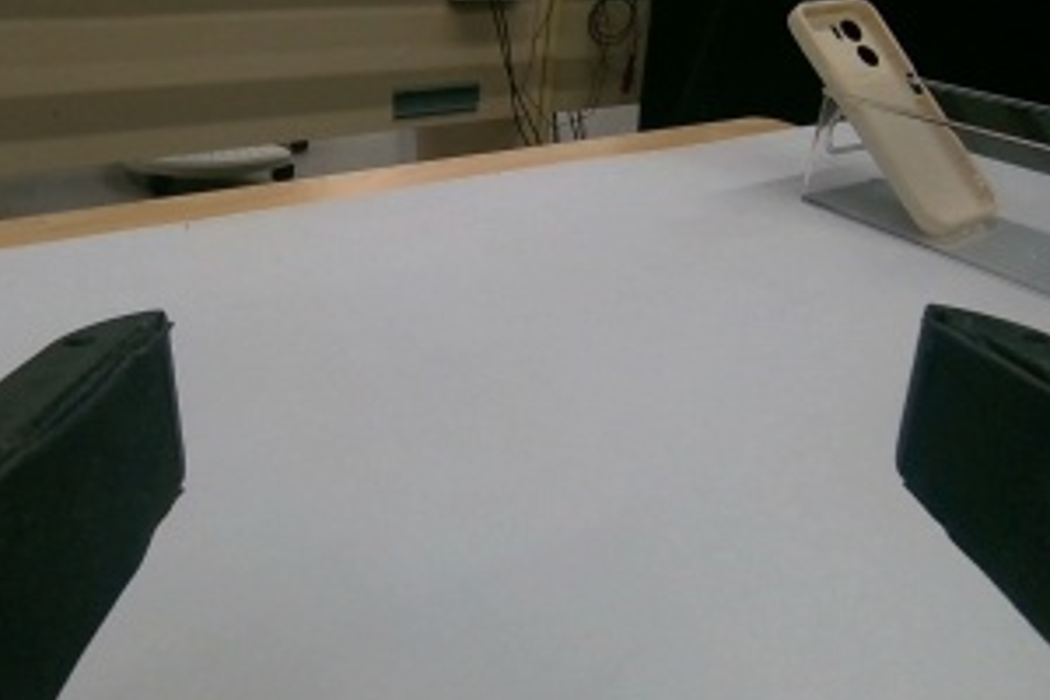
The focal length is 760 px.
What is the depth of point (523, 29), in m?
1.66
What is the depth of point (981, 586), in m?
0.22
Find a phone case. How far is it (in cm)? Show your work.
Location: (852, 50)
Edge pixels: (820, 0), (968, 229)
Span in the image = sqrt((968 - 820)^2 + (229 - 0)^2) = 273 px
Actual span ≈ 17.5 cm
Depth = focal length * actual span / span in the image = 760 * 17.5 / 273 = 48.7 cm
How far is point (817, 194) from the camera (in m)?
0.50
